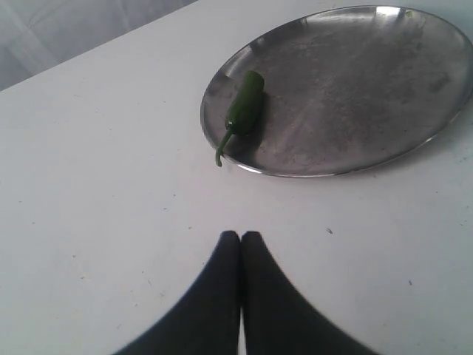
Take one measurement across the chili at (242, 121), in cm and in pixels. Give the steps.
True span: about 2.6 cm
Edge pixels: (227, 114), (252, 126)
Span in the image = sqrt((252 - 227)^2 + (126 - 114)^2) = 28 px
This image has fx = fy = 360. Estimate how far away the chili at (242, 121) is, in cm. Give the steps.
Depth = focal length * true span / span in the image = 360 * 2.6 / 28 = 33.4 cm
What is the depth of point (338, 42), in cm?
39.8
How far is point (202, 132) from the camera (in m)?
0.362
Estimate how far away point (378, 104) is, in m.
0.308
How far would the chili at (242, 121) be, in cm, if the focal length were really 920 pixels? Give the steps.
Depth = focal length * true span / span in the image = 920 * 2.6 / 28 = 85.4 cm
